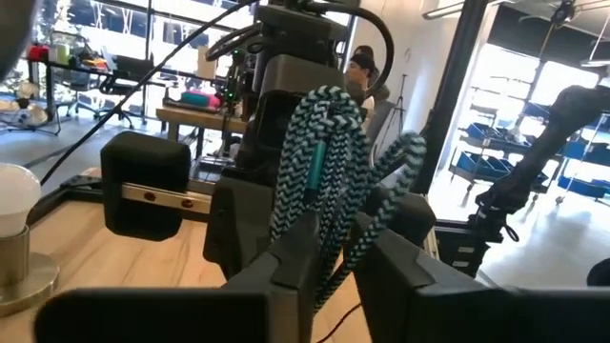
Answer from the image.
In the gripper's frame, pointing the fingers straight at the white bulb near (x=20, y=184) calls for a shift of 311 mm left and 64 mm down.
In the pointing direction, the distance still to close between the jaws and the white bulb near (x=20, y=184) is 200 mm.
